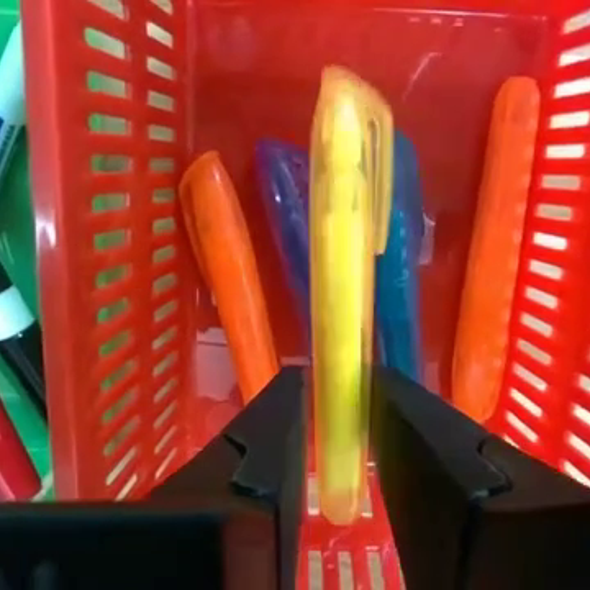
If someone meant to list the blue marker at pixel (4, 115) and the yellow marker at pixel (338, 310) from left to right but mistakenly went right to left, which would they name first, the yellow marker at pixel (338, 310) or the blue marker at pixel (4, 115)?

the yellow marker

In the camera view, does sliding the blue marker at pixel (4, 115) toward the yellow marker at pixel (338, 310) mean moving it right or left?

right

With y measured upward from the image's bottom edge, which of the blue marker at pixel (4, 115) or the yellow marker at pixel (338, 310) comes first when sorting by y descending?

the blue marker

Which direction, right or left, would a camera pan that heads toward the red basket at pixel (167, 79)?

left

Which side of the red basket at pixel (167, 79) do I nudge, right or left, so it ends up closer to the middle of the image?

left

